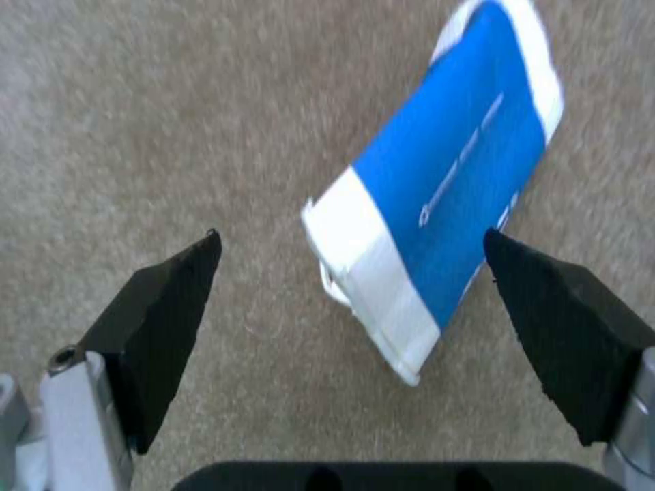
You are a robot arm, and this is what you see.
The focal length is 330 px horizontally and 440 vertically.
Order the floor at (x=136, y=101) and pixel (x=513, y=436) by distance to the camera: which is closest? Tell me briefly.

Pixel (x=513, y=436), by the look of it.

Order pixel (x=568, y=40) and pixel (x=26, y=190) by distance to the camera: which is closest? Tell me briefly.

Pixel (x=568, y=40), by the look of it.

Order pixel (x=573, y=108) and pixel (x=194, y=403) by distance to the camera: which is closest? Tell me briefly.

Pixel (x=573, y=108), by the look of it.

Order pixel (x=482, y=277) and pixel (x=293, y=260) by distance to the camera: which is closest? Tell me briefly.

Pixel (x=482, y=277), by the look of it.

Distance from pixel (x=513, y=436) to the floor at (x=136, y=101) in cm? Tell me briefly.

Estimated: 28.3 centimeters.

